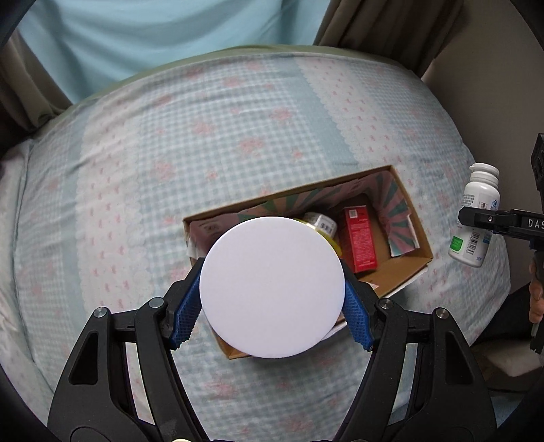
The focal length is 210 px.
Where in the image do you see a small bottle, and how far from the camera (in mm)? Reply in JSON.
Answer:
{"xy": [319, 221], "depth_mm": 297}

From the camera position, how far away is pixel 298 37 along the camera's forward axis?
2.193ft

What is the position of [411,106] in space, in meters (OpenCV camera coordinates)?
(0.447, -0.331, 0.496)

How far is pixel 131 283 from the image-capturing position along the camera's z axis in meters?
0.279

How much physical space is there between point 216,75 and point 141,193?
1.140 ft

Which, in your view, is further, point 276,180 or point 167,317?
point 276,180

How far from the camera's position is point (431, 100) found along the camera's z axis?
539 millimetres

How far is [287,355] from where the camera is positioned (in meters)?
0.076

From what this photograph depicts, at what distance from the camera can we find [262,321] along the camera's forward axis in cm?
8.2

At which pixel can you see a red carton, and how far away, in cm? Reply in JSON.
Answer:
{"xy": [358, 238], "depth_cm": 30.0}

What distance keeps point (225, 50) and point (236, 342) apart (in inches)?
27.22

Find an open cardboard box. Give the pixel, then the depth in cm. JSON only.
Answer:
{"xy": [411, 265], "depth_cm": 25.3}

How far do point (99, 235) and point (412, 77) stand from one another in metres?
1.109

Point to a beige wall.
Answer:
(492, 85)

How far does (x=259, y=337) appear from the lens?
0.259ft

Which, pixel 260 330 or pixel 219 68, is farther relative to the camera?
pixel 219 68

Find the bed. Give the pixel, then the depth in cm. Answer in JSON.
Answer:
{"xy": [169, 153], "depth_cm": 36.3}

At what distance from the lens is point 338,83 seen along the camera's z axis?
478 mm

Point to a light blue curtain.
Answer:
[153, 40]

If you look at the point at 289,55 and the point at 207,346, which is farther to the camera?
the point at 289,55

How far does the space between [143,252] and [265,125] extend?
330mm

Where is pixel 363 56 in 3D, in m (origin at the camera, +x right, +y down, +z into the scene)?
(0.335, -0.563, 0.557)

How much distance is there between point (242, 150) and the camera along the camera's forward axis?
377mm
